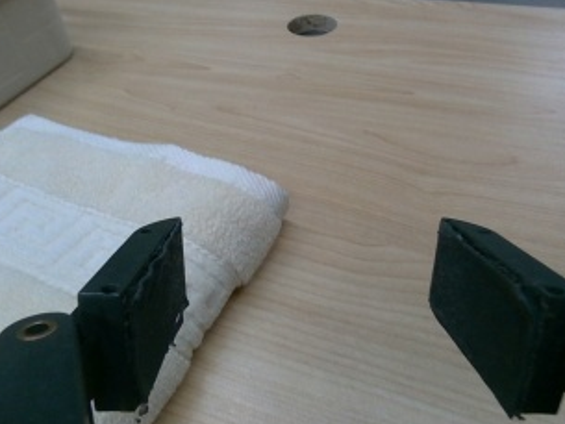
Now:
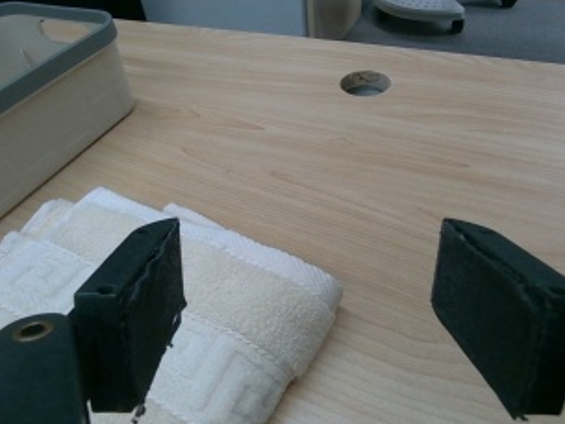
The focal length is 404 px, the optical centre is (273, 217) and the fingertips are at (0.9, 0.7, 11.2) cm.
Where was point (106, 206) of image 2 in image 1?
[37, 130]
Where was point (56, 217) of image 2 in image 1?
out of view
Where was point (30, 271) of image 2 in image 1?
out of view
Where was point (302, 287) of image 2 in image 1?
[245, 192]
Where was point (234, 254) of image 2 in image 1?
[174, 165]
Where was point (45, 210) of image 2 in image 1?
out of view
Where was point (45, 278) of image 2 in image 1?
out of view
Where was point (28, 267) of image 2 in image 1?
out of view
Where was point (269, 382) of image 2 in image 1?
[213, 282]
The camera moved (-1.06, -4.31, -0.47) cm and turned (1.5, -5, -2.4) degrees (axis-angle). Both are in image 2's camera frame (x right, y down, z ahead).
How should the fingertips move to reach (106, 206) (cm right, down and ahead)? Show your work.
In image 1: (37, 130)
Lens distortion: small
With the camera's turn undone = (37, 130) rotated by (-1.5, 5, 2.4) degrees = (87, 136)
Disparity in y = 136 − 206 = -70 px
Pixels from centre = 136 − 217 = -81 px
Depth = (focal length × move down − pixels from centre × move ahead) / disparity = (404 × (-4.31) − (-81) × (-0.47)) / (-70) = (-1741.24 − 38.07) / (-70) = -1779.31 / (-70) = 25.4 cm
Right of the camera = (x − centre x) × depth / focal length = (106 − 273) × 25.4 / 404 = -10.5 cm
Down from the camera = (y − centre y) × depth / focal length = (206 − 217) × 25.4 / 404 = -0.7 cm
Offset = (right, down, depth) − fingertips = (-10.5, -0.7, 25.4) − (0.9, 0.7, 11.2) = (-11.4, -1.4, 14.2) cm
Between the fingers? no
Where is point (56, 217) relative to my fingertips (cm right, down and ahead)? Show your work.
In image 1: out of view, so can't triangulate
Depth by eye ≈ 25.3 cm
Right of the camera = (x − centre x) × depth / focal length = (56 − 273) × 25.3 / 404 = -13.6 cm
Down from the camera = (y − centre y) × depth / focal length = (217 − 217) × 25.3 / 404 = 0.0 cm
Offset = (right, down, depth) − fingertips = (-13.6, 0.0, 25.3) − (0.9, 0.7, 11.2) = (-14.5, -0.7, 14.1) cm
Between the fingers? no
